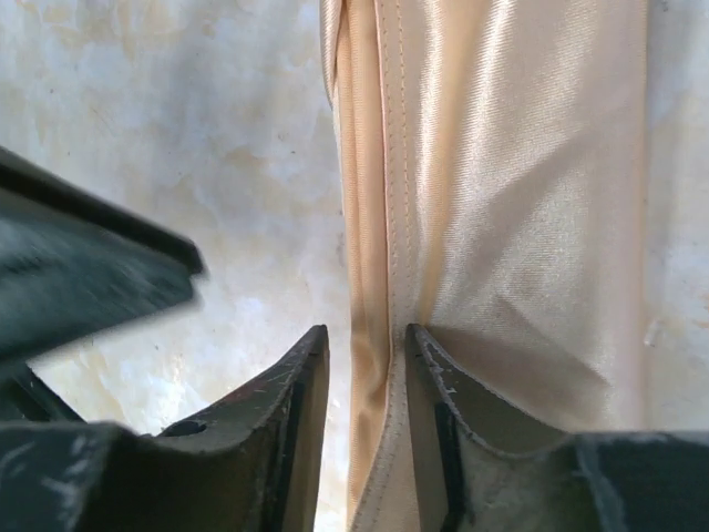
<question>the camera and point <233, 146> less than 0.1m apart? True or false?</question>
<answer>False</answer>
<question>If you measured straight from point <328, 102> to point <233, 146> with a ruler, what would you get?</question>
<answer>Around 44mm.</answer>
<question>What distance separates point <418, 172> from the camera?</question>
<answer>About 140mm from the camera.</answer>
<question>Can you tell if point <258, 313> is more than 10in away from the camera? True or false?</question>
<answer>False</answer>
